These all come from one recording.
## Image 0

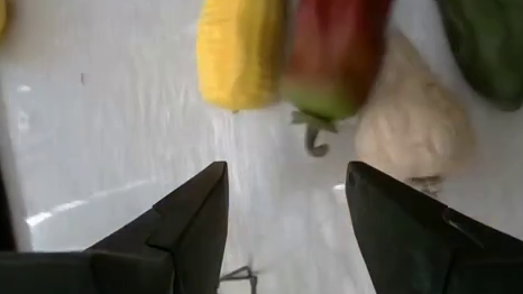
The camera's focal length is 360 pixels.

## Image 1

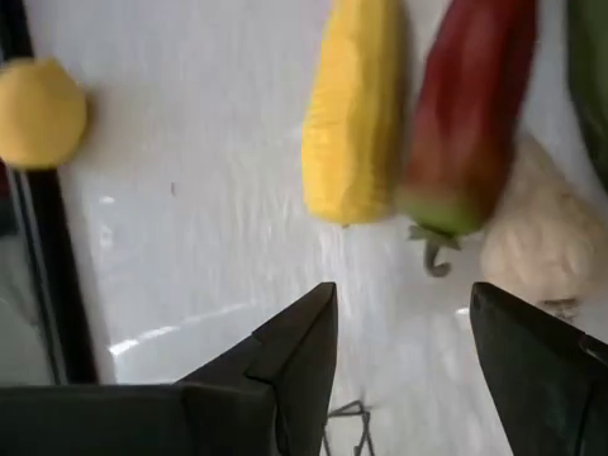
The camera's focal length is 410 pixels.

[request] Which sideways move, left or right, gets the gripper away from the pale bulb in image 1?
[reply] Left.
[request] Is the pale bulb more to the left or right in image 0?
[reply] Right.
